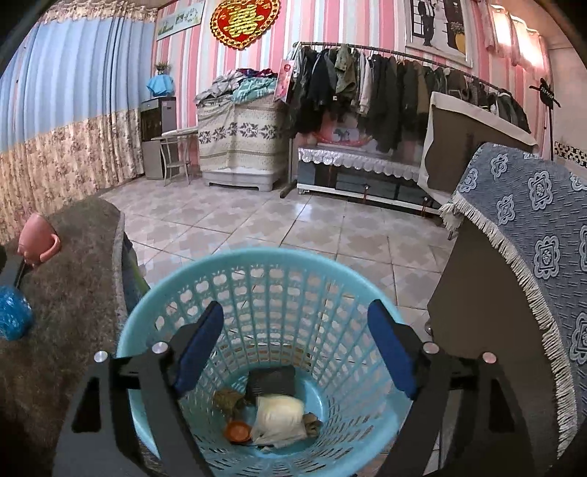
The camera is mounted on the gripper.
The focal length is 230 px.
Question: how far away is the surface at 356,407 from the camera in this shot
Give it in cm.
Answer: Around 19.9 centimetres.

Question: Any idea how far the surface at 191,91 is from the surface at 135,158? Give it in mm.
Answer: Around 1096 millimetres.

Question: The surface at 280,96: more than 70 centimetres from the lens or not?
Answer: Yes.

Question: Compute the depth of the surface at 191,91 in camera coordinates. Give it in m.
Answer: Around 2.007 metres.

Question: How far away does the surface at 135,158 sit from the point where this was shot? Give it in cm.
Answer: Around 222.5 centimetres.

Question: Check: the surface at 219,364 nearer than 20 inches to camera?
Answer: Yes.

